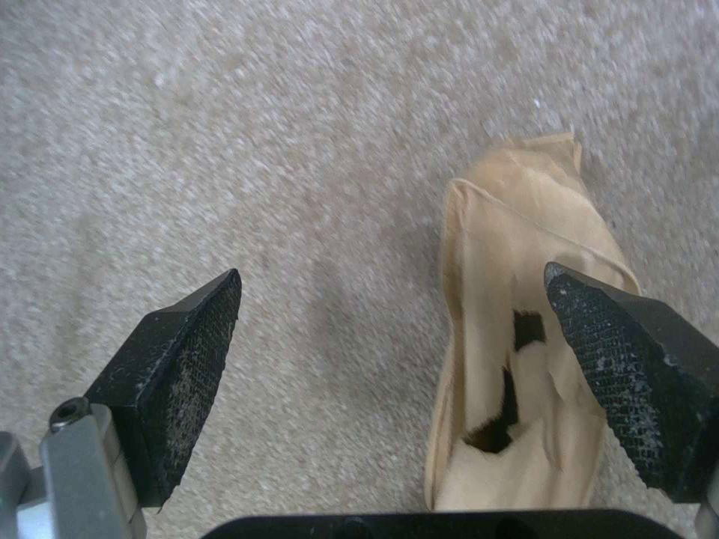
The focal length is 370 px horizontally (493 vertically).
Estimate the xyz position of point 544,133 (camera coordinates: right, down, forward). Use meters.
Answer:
(0.092, -0.052, 0.184)

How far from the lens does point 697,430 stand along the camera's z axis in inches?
2.73

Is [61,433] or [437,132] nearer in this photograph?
[61,433]

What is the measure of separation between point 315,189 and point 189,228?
0.073 m

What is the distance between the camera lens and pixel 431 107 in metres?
0.188

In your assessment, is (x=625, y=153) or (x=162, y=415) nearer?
(x=162, y=415)

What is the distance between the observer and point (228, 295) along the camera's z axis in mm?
114

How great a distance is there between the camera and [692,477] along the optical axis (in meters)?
0.072

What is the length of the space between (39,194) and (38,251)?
25 millimetres

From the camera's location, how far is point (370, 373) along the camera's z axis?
195 millimetres

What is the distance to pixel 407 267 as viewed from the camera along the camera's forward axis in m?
0.191

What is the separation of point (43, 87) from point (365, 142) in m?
0.184

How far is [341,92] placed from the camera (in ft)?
0.628

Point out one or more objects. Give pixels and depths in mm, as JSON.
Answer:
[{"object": "cardboard", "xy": [487, 299], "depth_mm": 149}]

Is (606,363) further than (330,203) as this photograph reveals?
No

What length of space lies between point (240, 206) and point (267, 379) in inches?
2.85

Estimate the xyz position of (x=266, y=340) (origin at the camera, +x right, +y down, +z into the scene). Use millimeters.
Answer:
(-52, 29, 200)

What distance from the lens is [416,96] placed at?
18.8 cm
